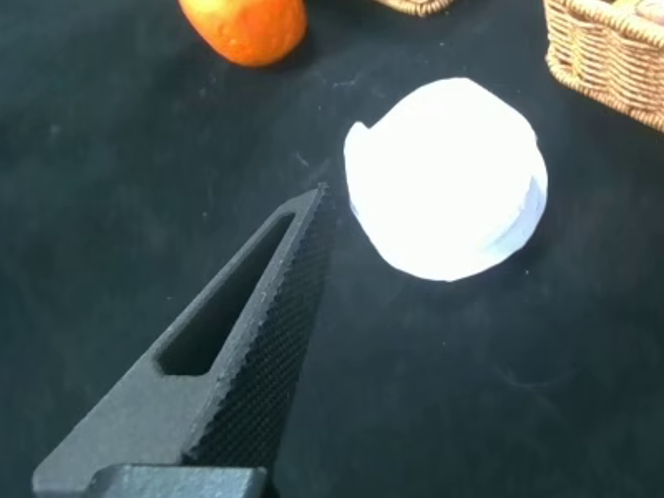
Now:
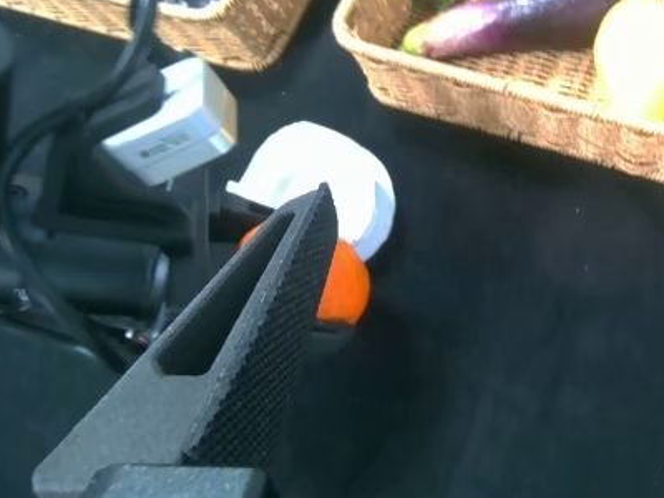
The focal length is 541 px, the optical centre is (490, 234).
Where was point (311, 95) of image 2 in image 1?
[476, 52]
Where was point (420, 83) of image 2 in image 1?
[628, 58]
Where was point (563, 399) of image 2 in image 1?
out of view
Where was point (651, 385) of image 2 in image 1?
out of view
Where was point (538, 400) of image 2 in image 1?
out of view
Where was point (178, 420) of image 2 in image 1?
on the gripper
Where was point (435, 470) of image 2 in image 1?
out of view
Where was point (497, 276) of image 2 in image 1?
out of view
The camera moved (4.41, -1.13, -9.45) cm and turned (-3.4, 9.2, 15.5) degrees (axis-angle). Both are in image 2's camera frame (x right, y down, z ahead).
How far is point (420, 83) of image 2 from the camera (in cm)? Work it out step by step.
In image 1: (628, 58)
Lens distortion: small
With the camera's turn undone = (628, 58) rotated by (3.4, -9.2, -15.5) degrees = (486, 7)
Parallax in y = 7 − 83 = -76 px
Pixels from centre = 7 − 234 = -227 px
Depth = (focal length × move down − pixels from centre × move ahead) ÷ parallax = (541 × (-1.13) − (-227) × (-9.45)) ÷ (-76) = (-611.33 − 2145.15) ÷ (-76) = -2756.48 ÷ (-76) = 36.3 cm
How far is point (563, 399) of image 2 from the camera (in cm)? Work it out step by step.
In image 1: out of view, so can't triangulate
Depth ≈ 32.3 cm
